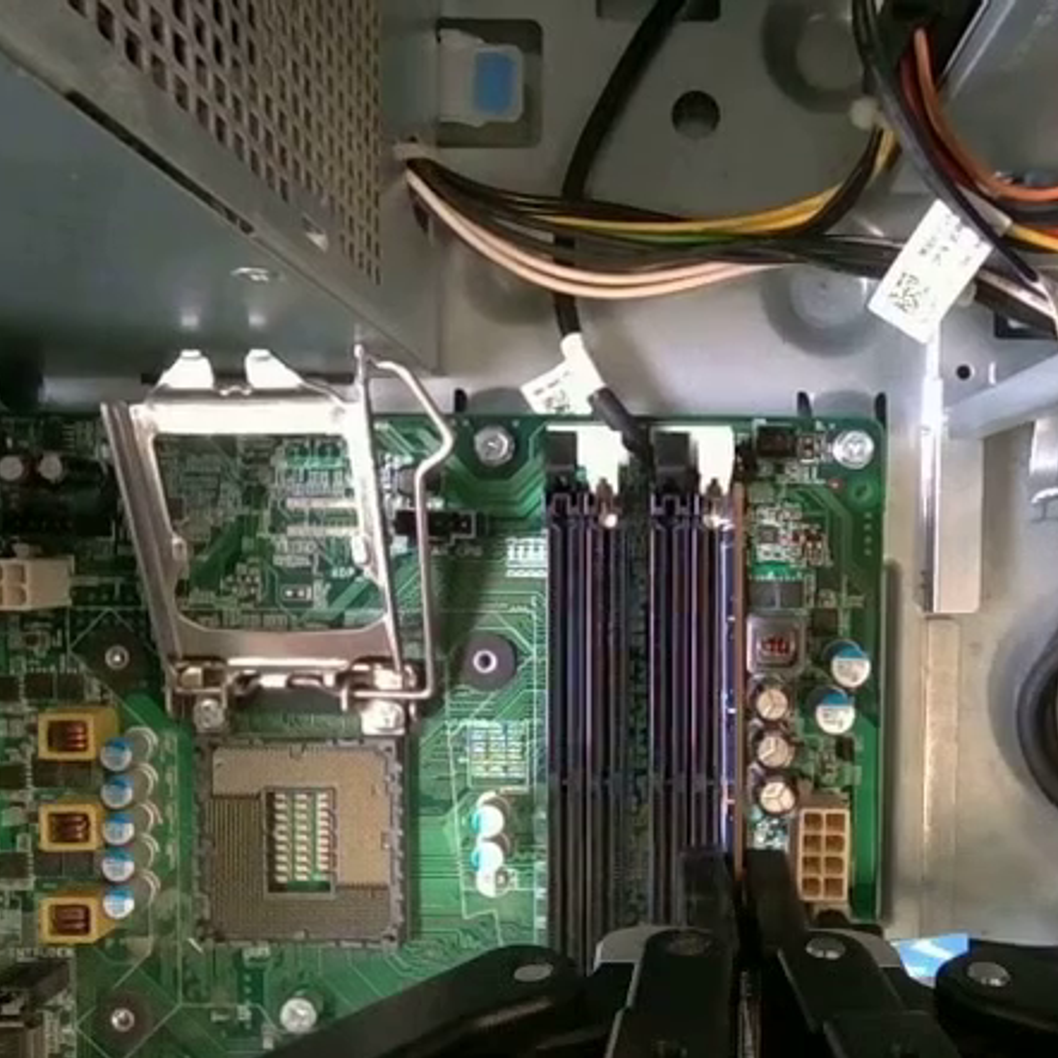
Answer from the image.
Is the width of the empty processor socket at (300, 838) above 3 inches?
No.
